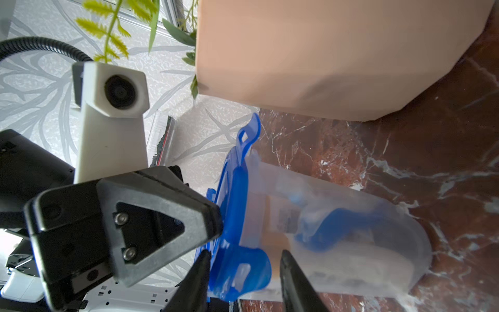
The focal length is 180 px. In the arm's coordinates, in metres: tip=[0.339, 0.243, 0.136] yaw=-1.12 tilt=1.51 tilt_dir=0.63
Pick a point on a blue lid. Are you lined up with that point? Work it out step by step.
Blue lid: at (235, 194)
Going straight down, the gripper lands at: (244, 257)
Offset right in the picture ≈ 0.024 m (measured in the arm's xy plane; from this camera angle, the point appears left of the landing spot)
Offset up in the picture ≈ 0.017 m
Picture right, in the arm's axes = (cos(yaw), sin(yaw)) = (cos(-1.12), sin(-1.12)) = (0.436, -0.900)
Picture up, in the arm's axes = (-sin(yaw), cos(yaw)) = (0.900, 0.436)
Move = offset right × picture right + offset up × picture up = 0.024 × (0.436, -0.900) + 0.017 × (0.900, 0.436) = (0.026, -0.014) m
Target = tip + move = (0.339, 0.243) + (0.026, -0.014) = (0.365, 0.229) m
Length of the move = √(0.026² + (-0.014)²) = 0.030 m
Lined up (within 0.02 m)? 0.030 ≥ 0.02, so no
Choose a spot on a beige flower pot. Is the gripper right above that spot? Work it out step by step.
Beige flower pot: at (323, 54)
Going straight down, the gripper lands at: (244, 257)
Offset right in the picture ≈ 0.091 m
Offset up in the picture ≈ 0.084 m
Picture right, in the arm's axes = (cos(yaw), sin(yaw)) = (cos(-1.12), sin(-1.12)) = (0.436, -0.900)
Picture up, in the arm's axes = (-sin(yaw), cos(yaw)) = (0.900, 0.436)
Move = offset right × picture right + offset up × picture up = 0.091 × (0.436, -0.900) + 0.084 × (0.900, 0.436) = (0.115, -0.045) m
Target = tip + move = (0.339, 0.243) + (0.115, -0.045) = (0.454, 0.198) m
Length of the move = √(0.115² + (-0.045)²) = 0.123 m
Lined up (within 0.02 m)? 0.123 ≥ 0.02, so no
